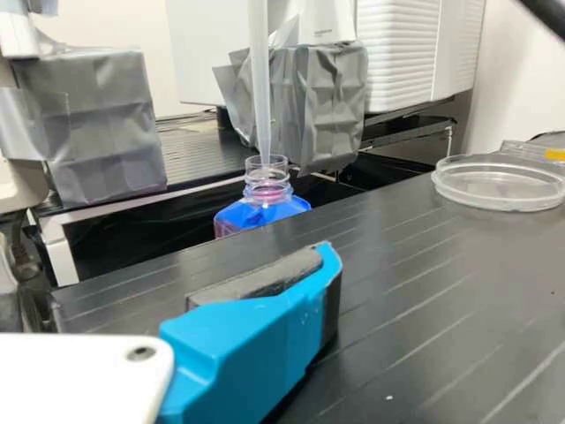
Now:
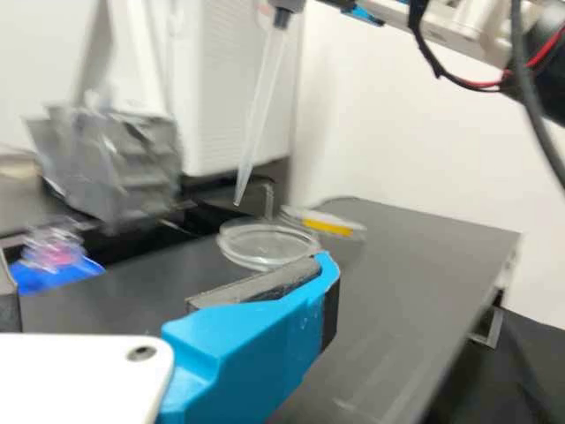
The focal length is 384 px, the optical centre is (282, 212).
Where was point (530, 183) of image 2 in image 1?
out of view
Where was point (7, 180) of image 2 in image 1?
[195, 134]
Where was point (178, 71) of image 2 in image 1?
out of view
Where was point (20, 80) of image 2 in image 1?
[201, 34]
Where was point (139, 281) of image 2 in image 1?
[358, 219]
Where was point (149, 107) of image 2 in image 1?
[340, 33]
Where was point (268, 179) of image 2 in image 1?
[445, 118]
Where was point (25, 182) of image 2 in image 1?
[210, 135]
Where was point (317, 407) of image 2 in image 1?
out of view
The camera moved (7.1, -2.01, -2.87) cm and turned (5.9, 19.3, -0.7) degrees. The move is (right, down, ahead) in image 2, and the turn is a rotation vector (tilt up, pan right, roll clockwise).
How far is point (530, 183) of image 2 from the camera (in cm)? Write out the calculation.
Same point in image 1: out of view, so can't triangulate
Estimated depth ≈ 60.8 cm
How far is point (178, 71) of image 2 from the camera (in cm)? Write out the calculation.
Same point in image 1: out of view, so can't triangulate
Estimated depth ≈ 46.1 cm
